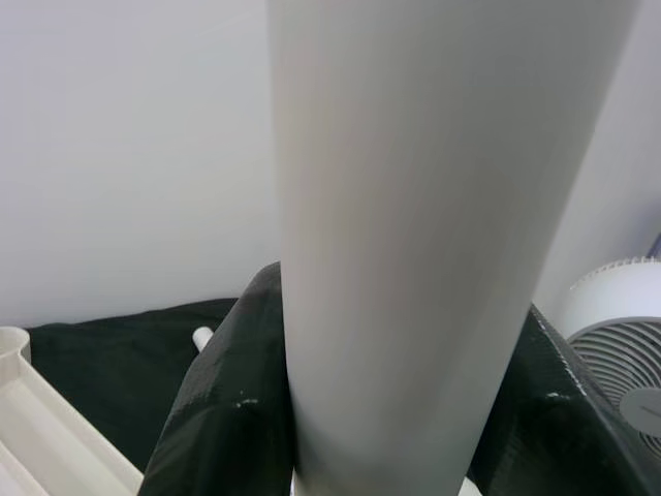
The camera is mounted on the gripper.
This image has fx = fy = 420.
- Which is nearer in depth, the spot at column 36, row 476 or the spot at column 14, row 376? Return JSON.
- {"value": "spot at column 36, row 476"}
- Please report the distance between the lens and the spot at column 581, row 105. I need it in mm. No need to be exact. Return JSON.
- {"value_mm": 51}
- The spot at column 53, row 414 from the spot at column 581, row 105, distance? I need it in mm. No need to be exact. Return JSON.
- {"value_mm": 546}
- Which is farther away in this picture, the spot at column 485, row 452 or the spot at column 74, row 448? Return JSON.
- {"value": "spot at column 74, row 448"}
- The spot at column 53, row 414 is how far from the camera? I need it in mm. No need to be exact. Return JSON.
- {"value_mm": 439}
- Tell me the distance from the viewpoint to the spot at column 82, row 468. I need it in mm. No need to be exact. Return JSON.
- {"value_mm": 402}
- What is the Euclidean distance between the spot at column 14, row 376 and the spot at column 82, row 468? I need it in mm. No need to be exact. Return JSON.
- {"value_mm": 143}
